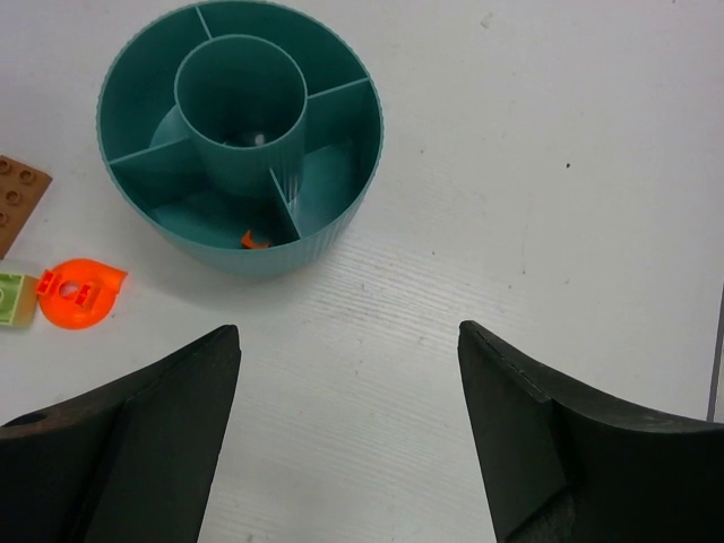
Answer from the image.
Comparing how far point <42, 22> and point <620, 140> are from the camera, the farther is point <620, 140>.
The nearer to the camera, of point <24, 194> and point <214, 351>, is point <214, 351>.
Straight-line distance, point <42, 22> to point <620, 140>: 47.3 cm.
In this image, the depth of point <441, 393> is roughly 32.0 cm.
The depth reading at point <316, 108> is 25.6 cm.
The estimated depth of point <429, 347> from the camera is 32.5 cm.
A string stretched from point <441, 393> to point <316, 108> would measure 20.9 cm.
